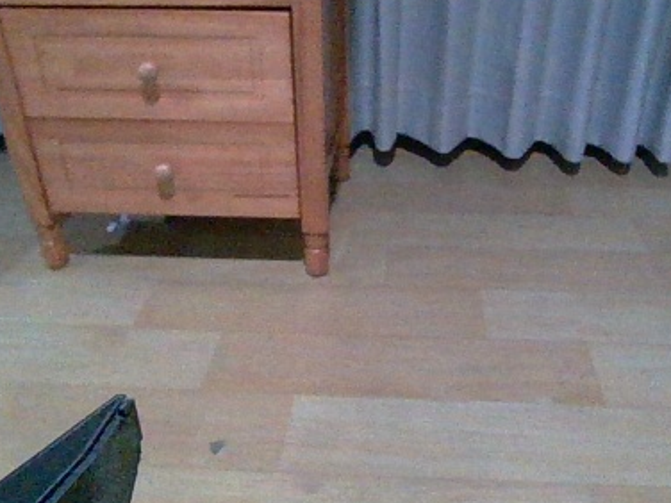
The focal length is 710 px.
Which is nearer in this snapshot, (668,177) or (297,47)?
(297,47)

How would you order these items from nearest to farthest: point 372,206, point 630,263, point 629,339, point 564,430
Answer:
point 564,430
point 629,339
point 630,263
point 372,206

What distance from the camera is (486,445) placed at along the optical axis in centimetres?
81.1

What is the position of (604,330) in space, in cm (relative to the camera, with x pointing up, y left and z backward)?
(-11.3, -38.4, -99.0)

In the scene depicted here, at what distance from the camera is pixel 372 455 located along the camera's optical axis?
803mm

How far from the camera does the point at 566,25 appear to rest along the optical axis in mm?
1058

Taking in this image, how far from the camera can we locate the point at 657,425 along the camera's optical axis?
0.828m

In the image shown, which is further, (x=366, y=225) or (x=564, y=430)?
(x=366, y=225)

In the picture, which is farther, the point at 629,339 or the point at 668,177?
the point at 668,177

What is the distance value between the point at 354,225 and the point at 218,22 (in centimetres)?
46.9

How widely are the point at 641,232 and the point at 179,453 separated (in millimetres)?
850

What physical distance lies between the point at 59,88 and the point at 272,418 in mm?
515

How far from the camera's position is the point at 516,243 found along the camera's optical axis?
119.0cm

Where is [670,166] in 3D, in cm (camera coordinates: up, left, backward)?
(16.6, -65.3, -134.8)

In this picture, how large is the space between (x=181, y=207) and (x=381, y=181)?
1.568 ft

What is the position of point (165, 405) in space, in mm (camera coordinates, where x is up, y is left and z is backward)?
(-190, 208, -883)

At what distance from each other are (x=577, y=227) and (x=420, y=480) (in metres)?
0.639

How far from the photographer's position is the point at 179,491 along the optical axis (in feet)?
2.503

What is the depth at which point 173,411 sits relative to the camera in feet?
2.863

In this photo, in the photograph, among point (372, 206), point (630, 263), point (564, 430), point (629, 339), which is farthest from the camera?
point (372, 206)

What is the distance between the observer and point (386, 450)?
31.80 inches

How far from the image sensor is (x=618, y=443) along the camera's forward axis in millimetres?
807

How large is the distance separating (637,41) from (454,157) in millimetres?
495
